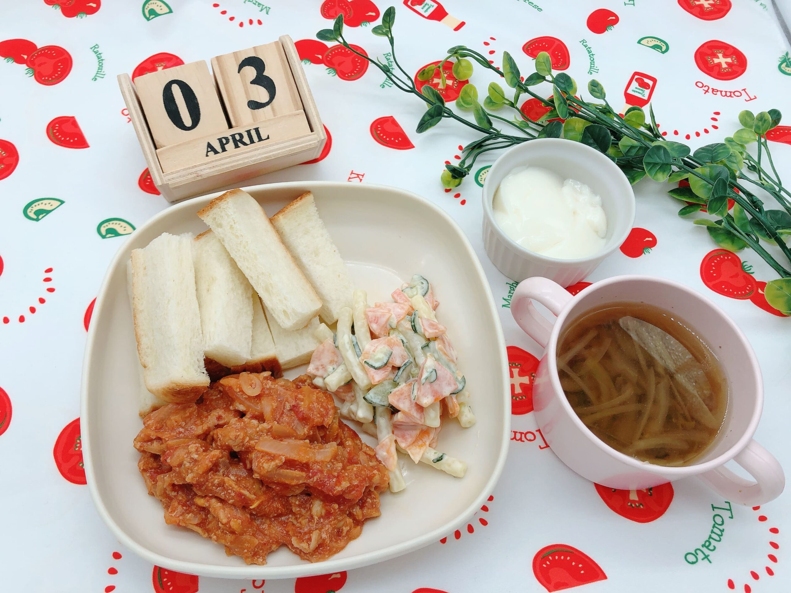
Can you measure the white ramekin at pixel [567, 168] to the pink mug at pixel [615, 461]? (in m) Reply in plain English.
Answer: Straight-line distance, the white ramekin at pixel [567, 168] to the pink mug at pixel [615, 461]: 0.166 m.
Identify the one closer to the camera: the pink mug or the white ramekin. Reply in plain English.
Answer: Between the pink mug and the white ramekin, the lens is nearest to the pink mug.
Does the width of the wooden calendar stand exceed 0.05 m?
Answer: yes
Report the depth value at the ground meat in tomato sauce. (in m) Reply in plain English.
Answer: The ground meat in tomato sauce sits 0.316 m from the camera.
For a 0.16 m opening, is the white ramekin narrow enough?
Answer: yes
